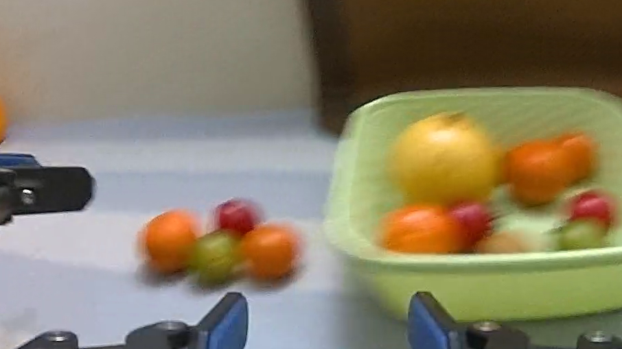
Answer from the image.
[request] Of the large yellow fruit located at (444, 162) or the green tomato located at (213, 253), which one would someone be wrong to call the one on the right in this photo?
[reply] The green tomato
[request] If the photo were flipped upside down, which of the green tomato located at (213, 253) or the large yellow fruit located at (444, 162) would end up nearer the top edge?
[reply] The green tomato
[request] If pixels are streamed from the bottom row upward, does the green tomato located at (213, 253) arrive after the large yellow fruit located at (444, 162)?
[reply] No
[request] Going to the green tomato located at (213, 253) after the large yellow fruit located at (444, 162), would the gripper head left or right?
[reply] Left
